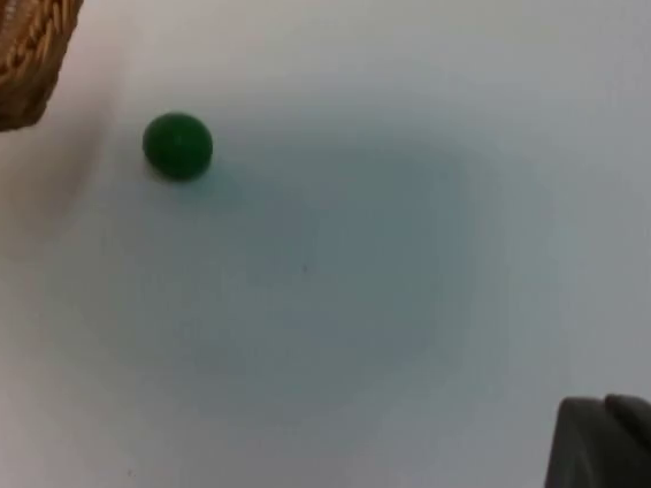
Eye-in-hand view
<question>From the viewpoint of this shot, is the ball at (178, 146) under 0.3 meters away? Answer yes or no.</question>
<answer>no</answer>
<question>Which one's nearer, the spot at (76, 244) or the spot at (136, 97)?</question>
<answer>the spot at (76, 244)</answer>
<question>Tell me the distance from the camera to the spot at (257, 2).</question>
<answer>0.588 meters</answer>
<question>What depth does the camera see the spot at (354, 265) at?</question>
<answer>0.441 meters</answer>
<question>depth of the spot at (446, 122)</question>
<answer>0.515 meters</answer>
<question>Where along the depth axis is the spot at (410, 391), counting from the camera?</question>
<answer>0.393 meters</answer>
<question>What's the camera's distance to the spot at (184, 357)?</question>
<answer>0.402 meters</answer>
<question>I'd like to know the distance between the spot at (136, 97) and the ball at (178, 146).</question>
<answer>0.096 meters</answer>
